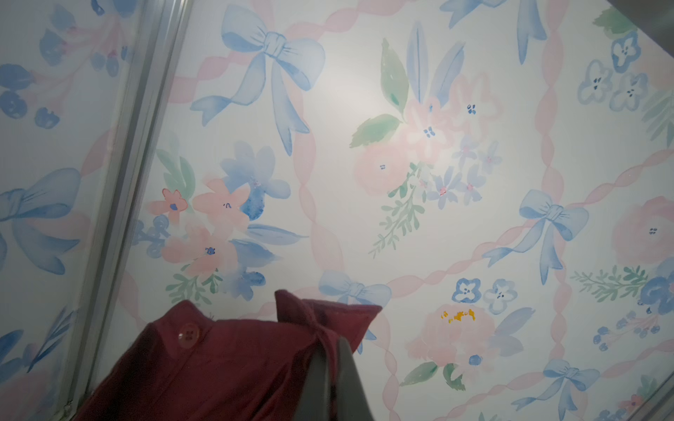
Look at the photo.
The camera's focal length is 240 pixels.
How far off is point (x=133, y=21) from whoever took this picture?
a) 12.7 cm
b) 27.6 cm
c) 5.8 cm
b)

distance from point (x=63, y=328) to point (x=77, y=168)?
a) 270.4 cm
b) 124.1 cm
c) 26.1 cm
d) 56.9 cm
c)

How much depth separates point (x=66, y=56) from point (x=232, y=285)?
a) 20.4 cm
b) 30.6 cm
a)

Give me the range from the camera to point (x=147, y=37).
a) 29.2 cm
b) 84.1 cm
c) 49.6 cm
a)

